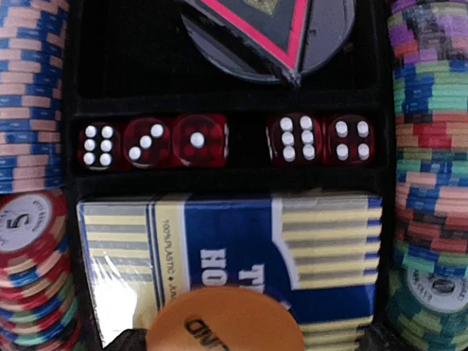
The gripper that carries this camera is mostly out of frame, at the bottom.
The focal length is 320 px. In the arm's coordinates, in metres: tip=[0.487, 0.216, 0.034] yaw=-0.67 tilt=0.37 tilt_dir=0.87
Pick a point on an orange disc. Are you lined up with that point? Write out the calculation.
Orange disc: at (224, 344)
Where the gripper would land: (252, 346)
Error right in the picture: about -0.008 m
Error up in the picture: about 0.005 m
Picture right, in the arm's axes = (cos(yaw), sin(yaw)) = (cos(-0.67), sin(-0.67)) = (0.784, -0.621)
Picture up, in the arm's axes = (-sin(yaw), cos(yaw)) = (0.621, 0.784)
Move = error right * picture right + error up * picture up = -0.008 * (0.784, -0.621) + 0.005 * (0.621, 0.784) = (-0.003, 0.009) m
New position = tip + move = (0.487, 0.216) + (-0.003, 0.009) = (0.484, 0.225) m
Distance to move = sqrt((-0.003)^2 + 0.009^2) = 0.009 m
Lined up (within 0.02 m)? 0.009 < 0.02, so yes
